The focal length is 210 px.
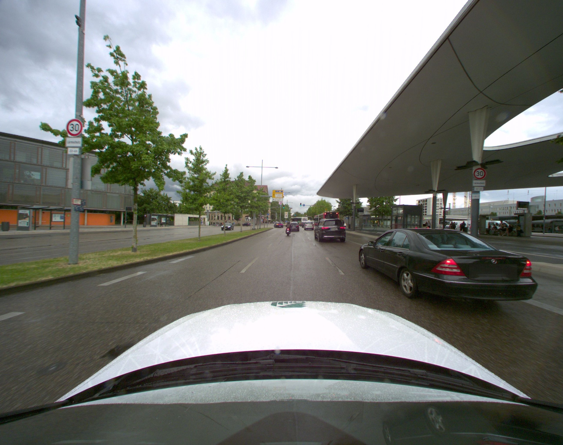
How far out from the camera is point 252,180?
33.0 metres

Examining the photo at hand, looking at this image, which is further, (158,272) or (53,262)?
(53,262)

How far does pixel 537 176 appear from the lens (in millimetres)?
24562

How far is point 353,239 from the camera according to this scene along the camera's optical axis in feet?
60.8

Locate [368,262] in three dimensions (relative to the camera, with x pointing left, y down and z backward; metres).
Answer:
(-2.55, 1.24, -6.45)

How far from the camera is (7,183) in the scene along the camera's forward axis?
32.1 m

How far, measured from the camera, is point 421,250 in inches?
155

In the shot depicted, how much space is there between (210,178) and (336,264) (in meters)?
12.2

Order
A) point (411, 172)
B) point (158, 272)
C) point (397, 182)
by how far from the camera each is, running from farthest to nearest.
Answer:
point (397, 182) → point (411, 172) → point (158, 272)

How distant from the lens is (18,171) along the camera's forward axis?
108ft

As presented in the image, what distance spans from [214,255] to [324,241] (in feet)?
29.1

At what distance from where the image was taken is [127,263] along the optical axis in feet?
24.2

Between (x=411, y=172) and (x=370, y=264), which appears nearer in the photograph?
(x=370, y=264)

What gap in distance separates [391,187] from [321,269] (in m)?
32.2

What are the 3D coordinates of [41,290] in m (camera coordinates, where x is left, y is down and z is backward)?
(5.64, 1.58, -4.87)

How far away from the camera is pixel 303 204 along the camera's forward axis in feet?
183

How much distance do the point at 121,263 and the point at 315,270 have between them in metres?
6.70

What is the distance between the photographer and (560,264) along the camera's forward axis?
670 centimetres

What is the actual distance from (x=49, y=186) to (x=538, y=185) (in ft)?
238

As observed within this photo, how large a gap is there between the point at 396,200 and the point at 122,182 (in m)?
62.8

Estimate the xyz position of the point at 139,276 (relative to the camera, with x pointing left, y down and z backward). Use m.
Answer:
(4.12, 1.54, -5.96)

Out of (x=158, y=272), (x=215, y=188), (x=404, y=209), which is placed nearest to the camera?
(x=158, y=272)

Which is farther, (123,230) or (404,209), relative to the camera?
(123,230)
